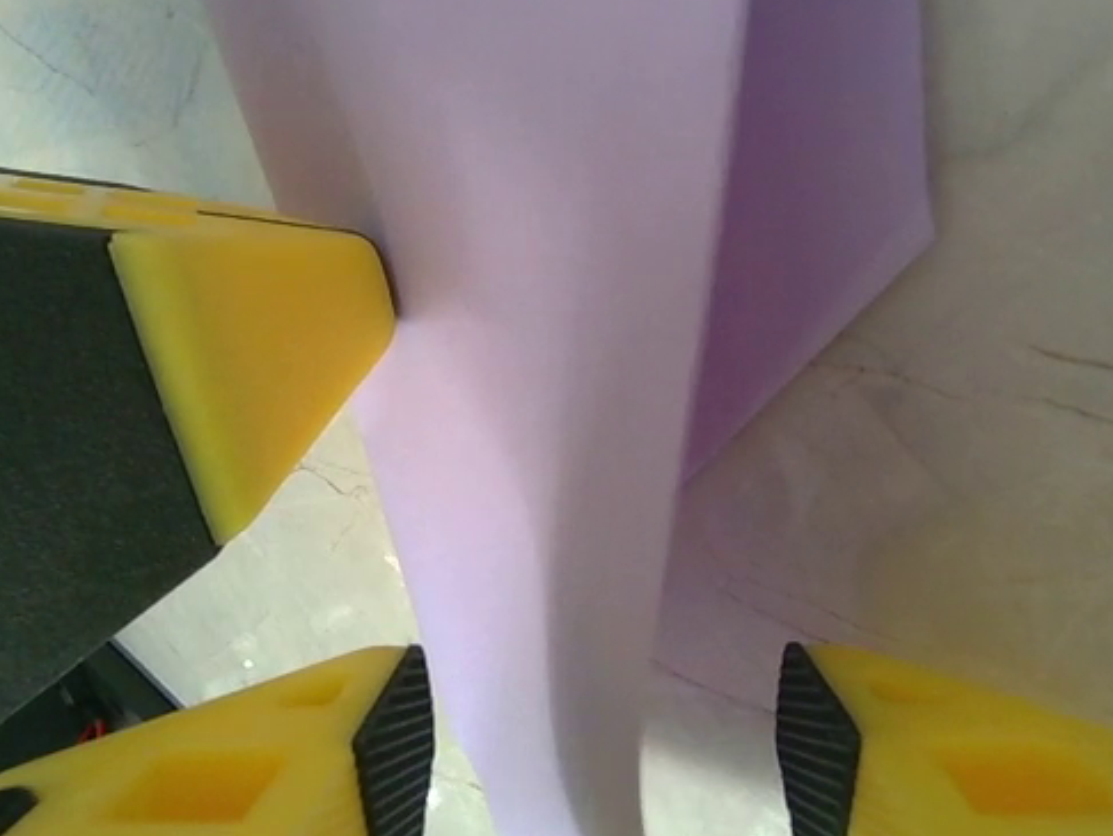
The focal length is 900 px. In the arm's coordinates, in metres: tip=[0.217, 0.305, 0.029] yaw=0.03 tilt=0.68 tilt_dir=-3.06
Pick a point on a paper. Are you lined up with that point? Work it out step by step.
Paper: at (534, 143)
Where the gripper would land if lowered straight down: (710, 582)
Gap right in the image ≈ -0.024 m
Gap up in the image ≈ 0.049 m
Image right, in the arm's axes = (cos(yaw), sin(yaw)) = (cos(0.03), sin(0.03)) = (1.000, 0.030)
Image up, in the arm's axes = (-sin(yaw), cos(yaw)) = (-0.030, 1.000)
Move = gap right × image right + gap up × image up = -0.024 × (1.000, 0.030) + 0.049 × (-0.030, 1.000) = (-0.025, 0.048) m
New position = tip + move = (0.217, 0.305) + (-0.025, 0.048) = (0.192, 0.353) m
Distance to move = √((-0.025)² + 0.048²) = 0.054 m
Lined up (within 0.02 m)? 0.054 ≥ 0.02, so no
